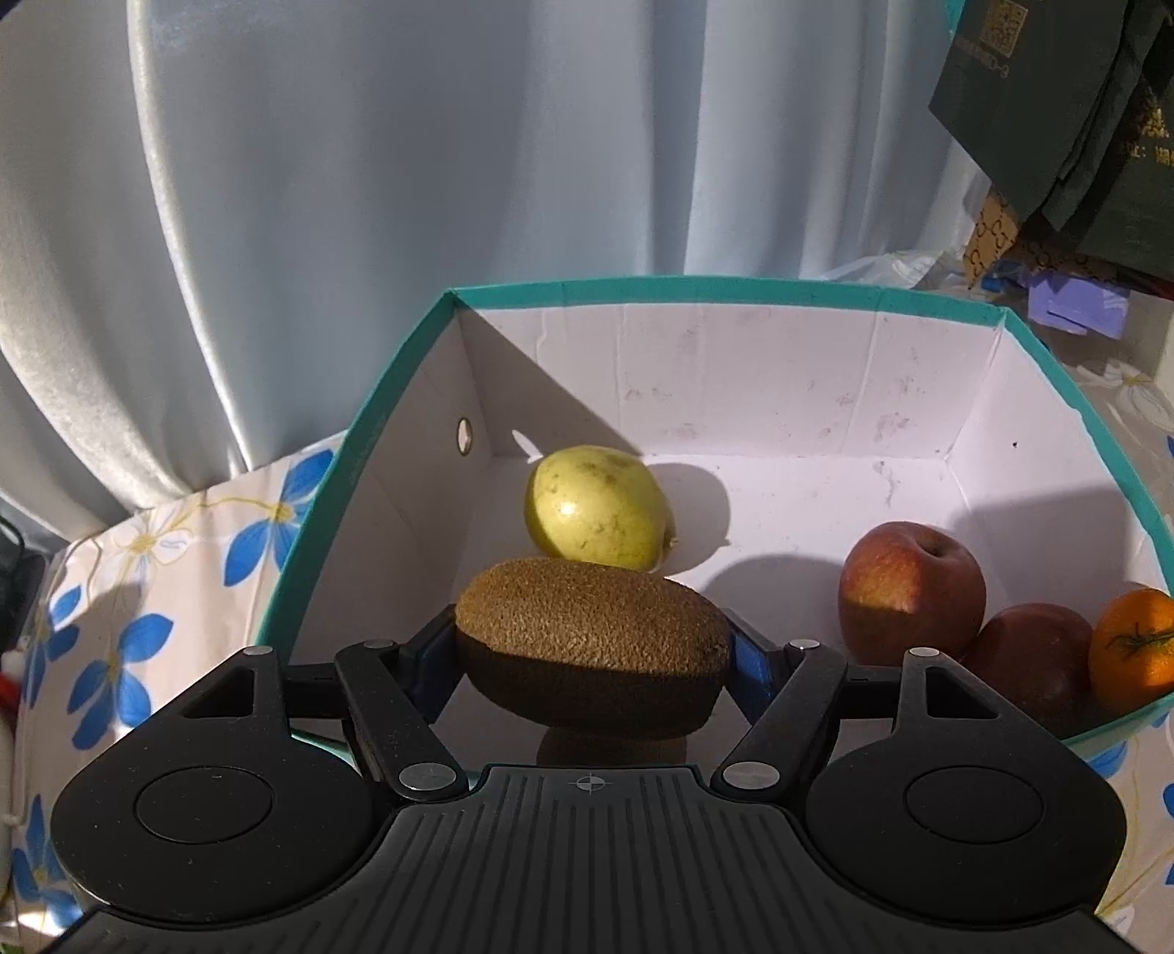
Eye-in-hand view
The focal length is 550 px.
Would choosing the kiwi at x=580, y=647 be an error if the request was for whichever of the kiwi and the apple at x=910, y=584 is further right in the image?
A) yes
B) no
A
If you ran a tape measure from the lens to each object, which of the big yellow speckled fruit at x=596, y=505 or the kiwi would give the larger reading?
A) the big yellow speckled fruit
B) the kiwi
A
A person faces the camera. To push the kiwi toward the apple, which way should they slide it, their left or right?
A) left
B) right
A
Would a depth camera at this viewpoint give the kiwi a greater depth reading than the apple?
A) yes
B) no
B
